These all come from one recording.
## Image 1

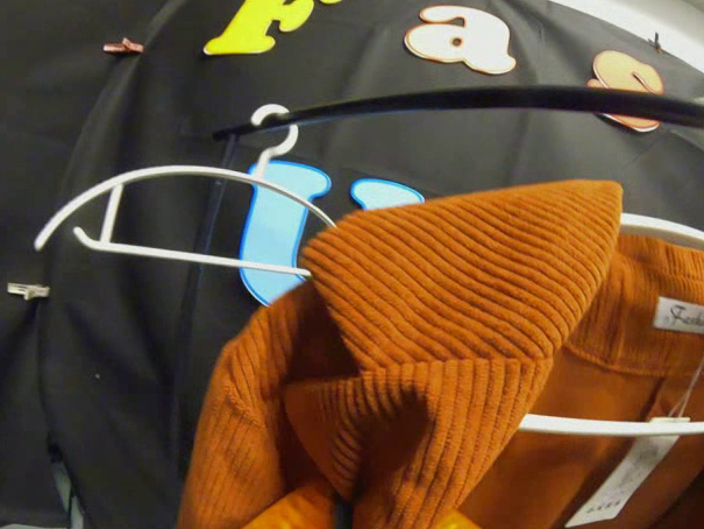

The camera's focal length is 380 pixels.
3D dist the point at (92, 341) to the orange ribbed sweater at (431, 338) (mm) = 909
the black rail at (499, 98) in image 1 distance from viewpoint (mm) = 181
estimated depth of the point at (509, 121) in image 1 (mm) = 618
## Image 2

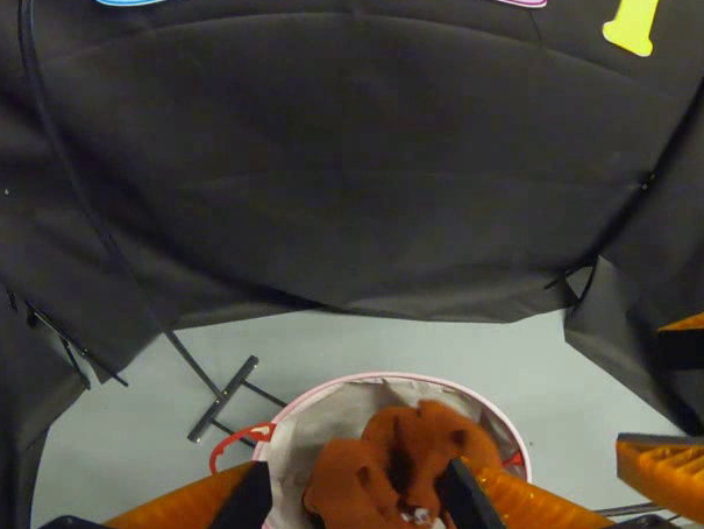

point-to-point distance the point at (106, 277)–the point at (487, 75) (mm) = 1004
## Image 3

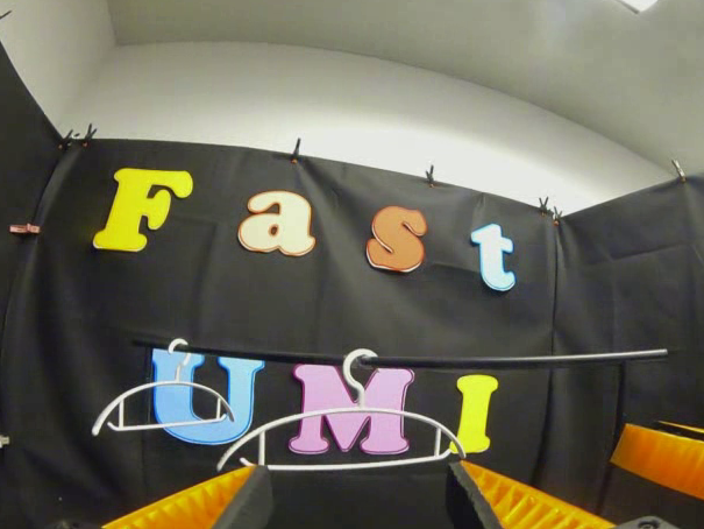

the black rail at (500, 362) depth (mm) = 411
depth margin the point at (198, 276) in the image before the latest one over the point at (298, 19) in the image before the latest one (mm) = 438
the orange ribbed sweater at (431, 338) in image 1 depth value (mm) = 79
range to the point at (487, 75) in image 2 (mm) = 525
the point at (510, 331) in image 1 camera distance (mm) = 74
